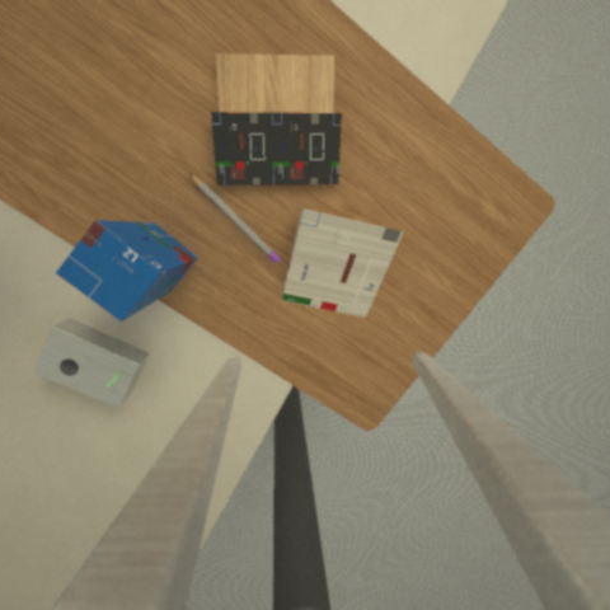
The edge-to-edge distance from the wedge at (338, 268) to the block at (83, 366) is 17.4 centimetres.
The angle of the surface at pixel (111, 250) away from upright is 90 degrees.
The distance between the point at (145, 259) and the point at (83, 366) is 20.1 centimetres.
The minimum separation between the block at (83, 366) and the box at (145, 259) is 8.3 centimetres.
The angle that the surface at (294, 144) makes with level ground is 9 degrees.
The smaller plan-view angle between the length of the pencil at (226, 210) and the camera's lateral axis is 45 degrees.
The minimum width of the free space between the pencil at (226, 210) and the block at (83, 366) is 18.7 centimetres.
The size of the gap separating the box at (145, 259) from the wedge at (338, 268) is 10.5 centimetres.
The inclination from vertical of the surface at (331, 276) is 65 degrees.
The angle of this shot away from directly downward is 13 degrees.
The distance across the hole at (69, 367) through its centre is 2.1 centimetres.
